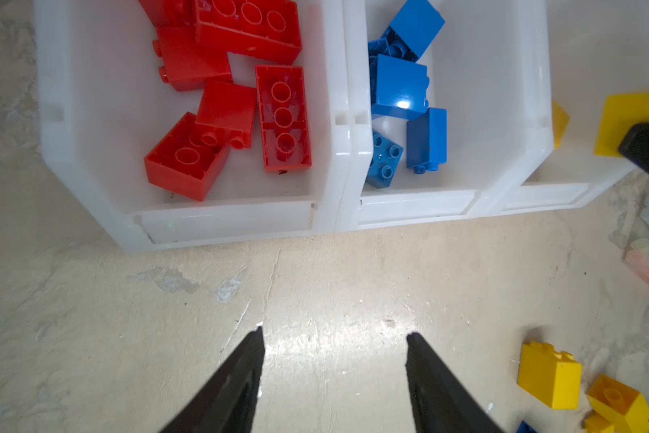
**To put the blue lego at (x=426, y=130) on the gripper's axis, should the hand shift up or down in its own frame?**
up

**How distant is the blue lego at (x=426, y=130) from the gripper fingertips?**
15.7 centimetres

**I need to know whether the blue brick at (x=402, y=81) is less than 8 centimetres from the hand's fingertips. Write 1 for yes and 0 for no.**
0

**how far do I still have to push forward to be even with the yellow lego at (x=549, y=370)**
7.1 centimetres

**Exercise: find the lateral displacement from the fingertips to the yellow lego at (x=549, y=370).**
right by 19.3 centimetres

